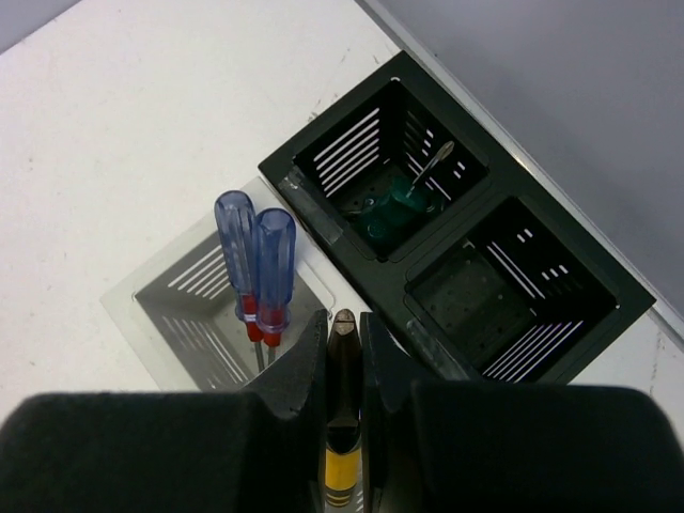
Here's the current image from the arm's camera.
- fingertip distance (the black double bin at (494, 195)): 0.117 m
- the green-handled screwdriver at (389, 210) side-to-side offset relative to the gripper: right by 0.028 m
- forward fingertip travel left to the white slatted bin at (138, 309): 0.042 m
